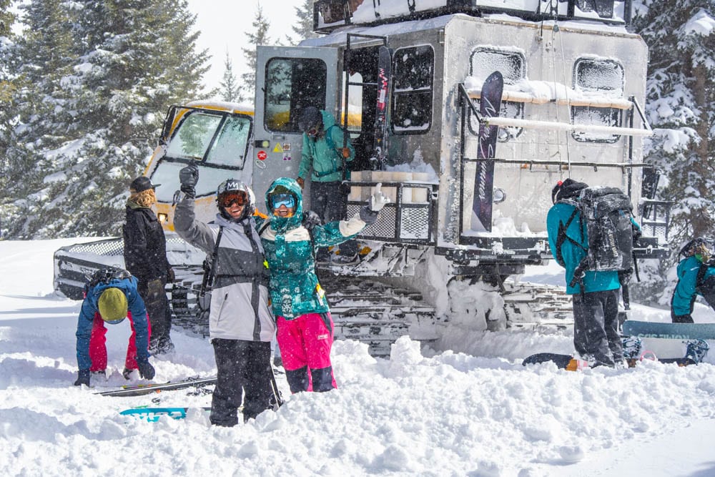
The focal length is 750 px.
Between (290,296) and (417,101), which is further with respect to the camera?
(417,101)

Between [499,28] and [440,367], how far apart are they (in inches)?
165

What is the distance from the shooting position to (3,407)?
5.26 metres

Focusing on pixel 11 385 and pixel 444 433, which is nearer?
pixel 444 433

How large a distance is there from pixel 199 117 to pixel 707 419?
8.86 m

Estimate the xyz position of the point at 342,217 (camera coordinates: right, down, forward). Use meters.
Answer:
(-0.17, -0.24, 8.43)

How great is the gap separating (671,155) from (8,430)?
15.5 m

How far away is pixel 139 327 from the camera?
255 inches

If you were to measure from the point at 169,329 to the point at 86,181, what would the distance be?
19.8 m

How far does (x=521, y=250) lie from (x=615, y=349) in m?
1.76

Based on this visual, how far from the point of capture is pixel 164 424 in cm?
457

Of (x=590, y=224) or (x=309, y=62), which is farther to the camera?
(x=309, y=62)

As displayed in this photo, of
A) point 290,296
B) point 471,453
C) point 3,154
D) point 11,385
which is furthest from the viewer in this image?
point 3,154

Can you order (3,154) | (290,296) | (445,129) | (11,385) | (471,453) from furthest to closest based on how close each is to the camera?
(3,154), (445,129), (11,385), (290,296), (471,453)

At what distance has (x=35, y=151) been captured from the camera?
2800 centimetres

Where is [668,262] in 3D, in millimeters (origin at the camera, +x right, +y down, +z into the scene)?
(7496, 587, 18000)

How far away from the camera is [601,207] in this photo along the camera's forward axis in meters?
6.12

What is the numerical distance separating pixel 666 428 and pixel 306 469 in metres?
2.02

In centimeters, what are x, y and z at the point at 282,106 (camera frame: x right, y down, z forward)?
(-86, -151, 859)

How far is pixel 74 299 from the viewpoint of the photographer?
12.3m

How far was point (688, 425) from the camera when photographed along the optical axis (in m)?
4.16

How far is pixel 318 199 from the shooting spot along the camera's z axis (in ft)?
27.7

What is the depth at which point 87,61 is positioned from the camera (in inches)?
969
